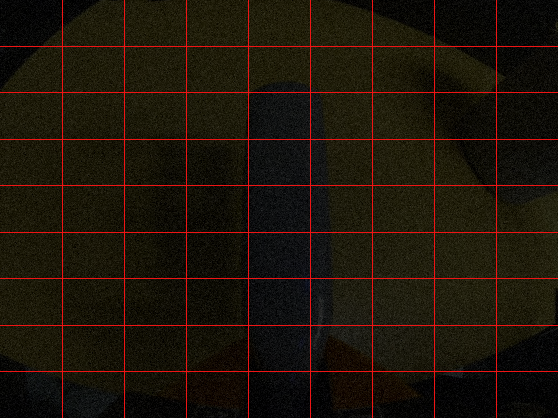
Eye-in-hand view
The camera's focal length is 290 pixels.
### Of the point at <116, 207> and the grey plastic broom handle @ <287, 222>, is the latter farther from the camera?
No

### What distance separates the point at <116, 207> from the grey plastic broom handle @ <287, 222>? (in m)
My estimate is 0.162 m.

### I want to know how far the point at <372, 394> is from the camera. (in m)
It's roughly 0.077 m from the lens.

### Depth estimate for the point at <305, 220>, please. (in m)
About 0.104 m from the camera.

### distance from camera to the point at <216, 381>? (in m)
It's about 0.088 m away.

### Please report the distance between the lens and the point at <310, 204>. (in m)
It's roughly 0.106 m from the lens.

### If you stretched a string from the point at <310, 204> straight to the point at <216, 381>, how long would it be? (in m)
Straight line: 0.087 m.

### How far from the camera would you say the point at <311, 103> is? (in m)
0.118 m from the camera.

